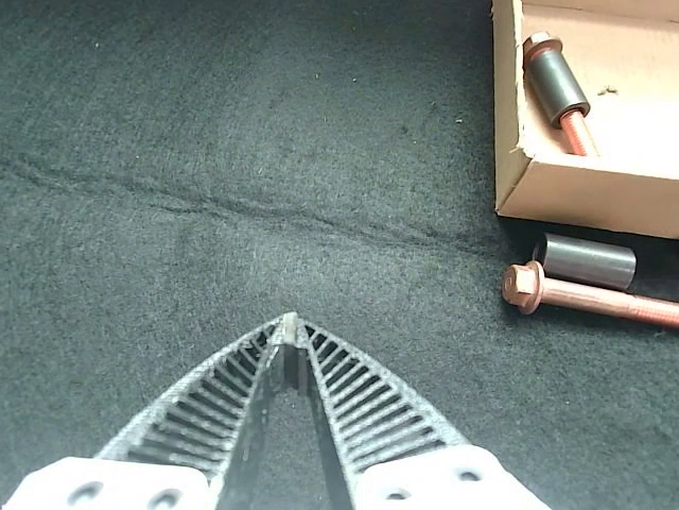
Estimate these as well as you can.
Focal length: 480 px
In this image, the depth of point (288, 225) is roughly 19.1 cm.
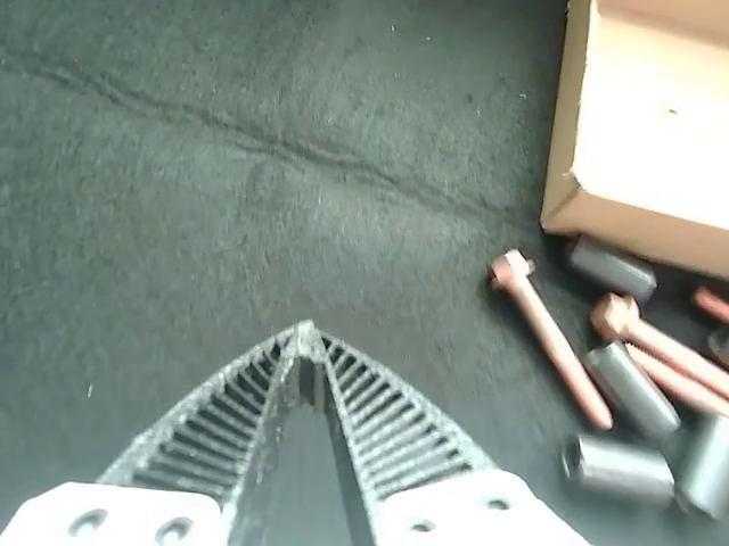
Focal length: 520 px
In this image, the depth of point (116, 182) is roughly 21.4 cm.
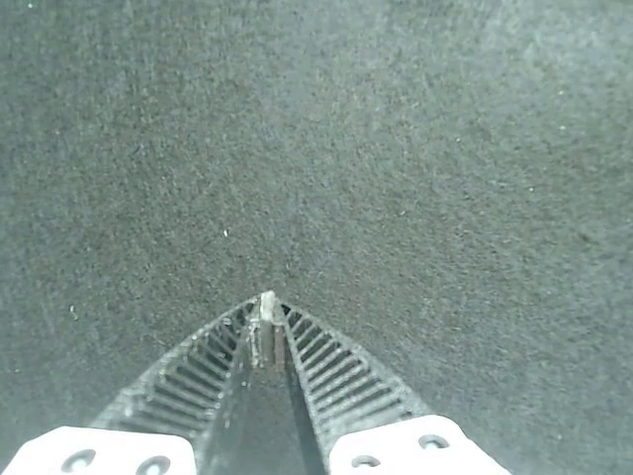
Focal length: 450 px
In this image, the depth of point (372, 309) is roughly 13.3 cm.
